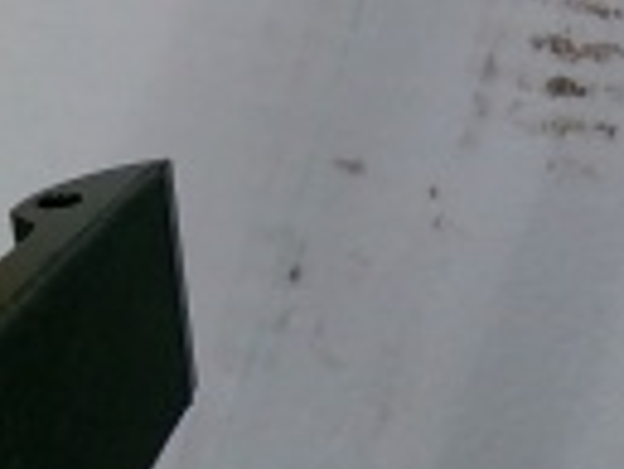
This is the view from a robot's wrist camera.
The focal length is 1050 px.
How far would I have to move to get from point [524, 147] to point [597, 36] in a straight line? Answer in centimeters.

About 3.6 cm.

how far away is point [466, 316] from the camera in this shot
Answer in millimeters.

About 267 mm.

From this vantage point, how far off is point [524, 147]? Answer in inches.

About 10.7 in.

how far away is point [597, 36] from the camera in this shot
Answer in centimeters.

About 27.1 cm.

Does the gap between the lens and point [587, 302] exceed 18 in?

Nope.

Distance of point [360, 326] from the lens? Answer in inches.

About 10.7 in.

